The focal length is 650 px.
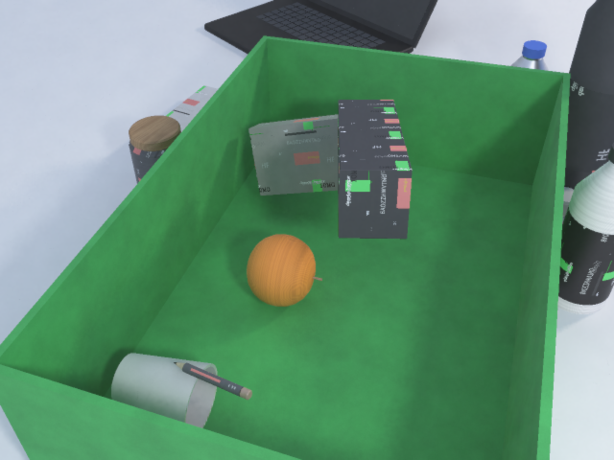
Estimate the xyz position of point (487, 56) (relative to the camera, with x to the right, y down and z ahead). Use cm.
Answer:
(33.3, -32.1, 122.2)

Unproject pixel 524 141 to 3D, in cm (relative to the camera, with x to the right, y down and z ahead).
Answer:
(28.7, -11.8, 88.0)

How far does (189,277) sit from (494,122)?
448 mm

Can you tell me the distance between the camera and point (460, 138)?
2.972 ft

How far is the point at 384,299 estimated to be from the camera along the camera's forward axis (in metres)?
0.76

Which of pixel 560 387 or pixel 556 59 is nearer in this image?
pixel 560 387

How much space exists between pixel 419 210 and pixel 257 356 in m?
0.32

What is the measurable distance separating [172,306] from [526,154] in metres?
0.51

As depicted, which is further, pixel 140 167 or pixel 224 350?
pixel 140 167

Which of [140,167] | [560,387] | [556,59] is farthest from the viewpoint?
[556,59]

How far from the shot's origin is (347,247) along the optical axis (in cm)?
82.2

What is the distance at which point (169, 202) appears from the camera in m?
0.71

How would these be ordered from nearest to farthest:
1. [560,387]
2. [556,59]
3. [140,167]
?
[560,387] → [140,167] → [556,59]

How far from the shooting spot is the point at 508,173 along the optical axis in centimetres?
91.8

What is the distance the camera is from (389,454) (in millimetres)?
608

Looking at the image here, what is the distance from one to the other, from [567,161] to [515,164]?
64mm

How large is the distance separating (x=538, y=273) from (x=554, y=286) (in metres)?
0.09

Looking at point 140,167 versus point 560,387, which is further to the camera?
point 140,167

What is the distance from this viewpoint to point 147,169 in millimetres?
838

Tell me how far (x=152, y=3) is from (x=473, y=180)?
0.89 m

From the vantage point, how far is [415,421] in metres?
0.64

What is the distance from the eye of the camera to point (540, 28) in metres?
1.31

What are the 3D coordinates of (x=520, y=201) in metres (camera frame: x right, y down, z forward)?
(0.286, -0.038, 0.891)
